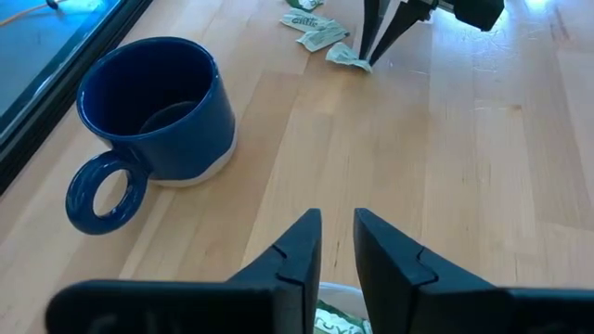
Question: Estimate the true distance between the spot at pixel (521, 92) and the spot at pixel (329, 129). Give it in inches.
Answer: 8.6 inches

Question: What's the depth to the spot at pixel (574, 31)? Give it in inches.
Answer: 14.8 inches

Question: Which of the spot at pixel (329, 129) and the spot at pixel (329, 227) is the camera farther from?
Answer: the spot at pixel (329, 129)

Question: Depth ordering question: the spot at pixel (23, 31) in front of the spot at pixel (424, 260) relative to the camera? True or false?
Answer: false

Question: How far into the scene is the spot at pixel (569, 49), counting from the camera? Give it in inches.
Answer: 14.2 inches

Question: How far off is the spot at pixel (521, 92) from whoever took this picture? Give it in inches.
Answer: 13.0 inches

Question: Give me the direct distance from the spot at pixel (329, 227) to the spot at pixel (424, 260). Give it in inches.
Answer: 7.7 inches

